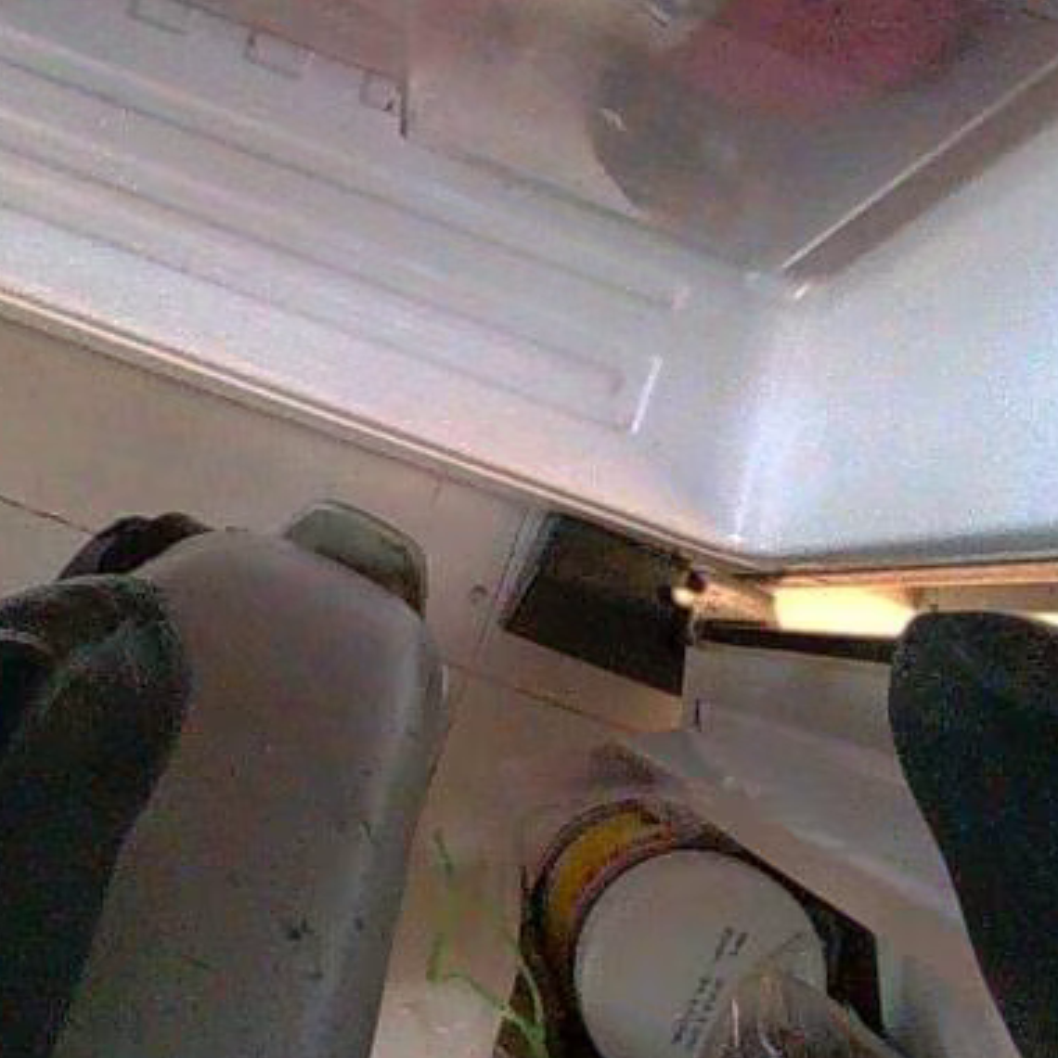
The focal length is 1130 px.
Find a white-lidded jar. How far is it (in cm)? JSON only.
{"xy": [675, 945], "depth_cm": 48.5}
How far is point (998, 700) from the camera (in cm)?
8.6
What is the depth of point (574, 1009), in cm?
52.0
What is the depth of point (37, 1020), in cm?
7.6
